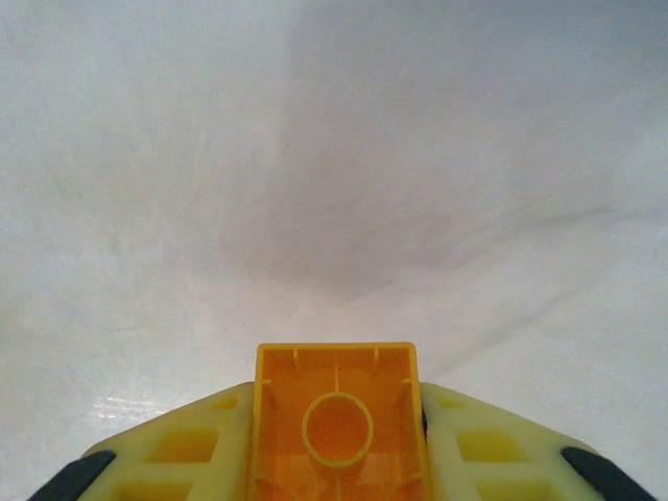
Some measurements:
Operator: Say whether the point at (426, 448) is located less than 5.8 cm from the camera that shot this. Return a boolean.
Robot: False
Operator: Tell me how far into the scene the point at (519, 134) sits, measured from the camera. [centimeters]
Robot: 13.3 cm, roughly.
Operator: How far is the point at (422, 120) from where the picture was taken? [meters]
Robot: About 0.131 m.
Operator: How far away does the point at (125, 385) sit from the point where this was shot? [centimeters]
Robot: Around 14.1 cm.
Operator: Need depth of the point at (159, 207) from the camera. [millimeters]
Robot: 132 mm, roughly.
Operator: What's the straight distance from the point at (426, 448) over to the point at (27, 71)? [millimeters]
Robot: Approximately 151 mm.
